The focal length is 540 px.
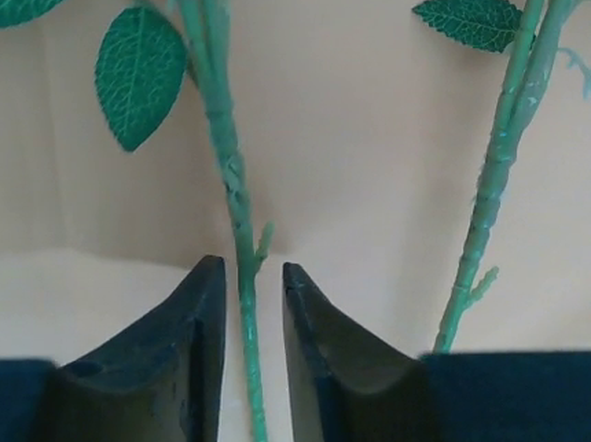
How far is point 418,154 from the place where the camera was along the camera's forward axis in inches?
6.24

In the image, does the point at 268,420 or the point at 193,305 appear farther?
the point at 268,420

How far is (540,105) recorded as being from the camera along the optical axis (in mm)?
163

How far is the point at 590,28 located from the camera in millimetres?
159

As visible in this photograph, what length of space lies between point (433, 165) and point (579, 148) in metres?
0.05

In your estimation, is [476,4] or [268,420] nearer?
[476,4]

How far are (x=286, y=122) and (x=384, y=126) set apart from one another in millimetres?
28

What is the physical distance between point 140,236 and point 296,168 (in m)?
0.05

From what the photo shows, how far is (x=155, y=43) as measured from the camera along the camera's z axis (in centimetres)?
12.5

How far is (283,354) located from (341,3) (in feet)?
0.34

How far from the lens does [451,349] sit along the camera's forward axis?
0.19 metres

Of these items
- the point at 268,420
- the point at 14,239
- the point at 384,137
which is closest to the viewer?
the point at 14,239

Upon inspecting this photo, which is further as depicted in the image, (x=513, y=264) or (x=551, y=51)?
(x=513, y=264)

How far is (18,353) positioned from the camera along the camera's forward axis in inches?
5.69

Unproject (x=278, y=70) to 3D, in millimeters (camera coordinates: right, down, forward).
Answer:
(-5, -39, 138)

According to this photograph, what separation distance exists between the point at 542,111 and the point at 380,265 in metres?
0.07

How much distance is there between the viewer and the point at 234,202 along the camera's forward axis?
14.6cm

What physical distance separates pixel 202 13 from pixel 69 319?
0.293 ft

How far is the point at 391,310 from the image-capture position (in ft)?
0.58

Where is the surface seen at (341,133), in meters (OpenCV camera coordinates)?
(0.012, -0.024, 0.149)

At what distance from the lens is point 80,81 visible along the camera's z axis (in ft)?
0.41

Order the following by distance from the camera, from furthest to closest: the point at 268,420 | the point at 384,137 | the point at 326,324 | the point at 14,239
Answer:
1. the point at 268,420
2. the point at 384,137
3. the point at 14,239
4. the point at 326,324

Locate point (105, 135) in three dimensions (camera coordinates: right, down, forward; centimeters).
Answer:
(-4.8, -2.2, 13.1)
